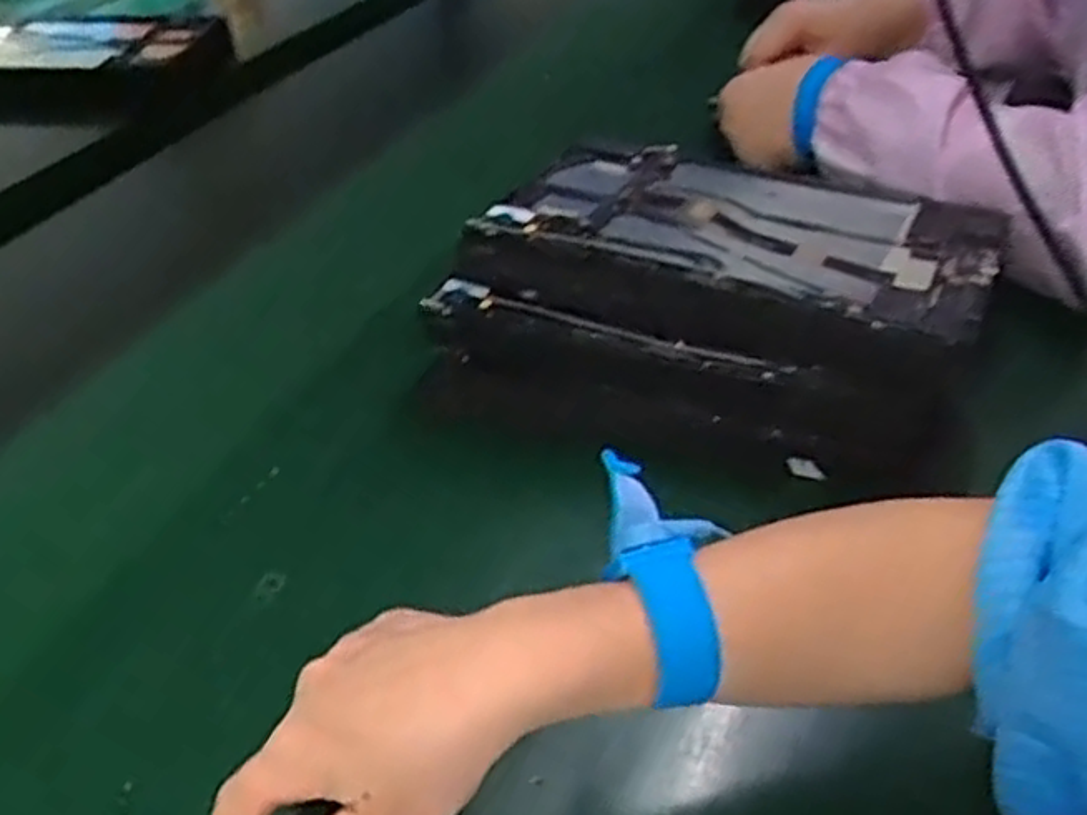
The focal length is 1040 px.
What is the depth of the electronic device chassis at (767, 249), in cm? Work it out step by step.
Opposite edges: (474, 217), (982, 320)
Actual size ≈ 26.1 cm
Size in the image = √((982 - 474)² + (320 - 217)²) = 518 px
Distance = focal length × actual size / size in the image = 1040 × 26.1 / 518 = 52.4 cm
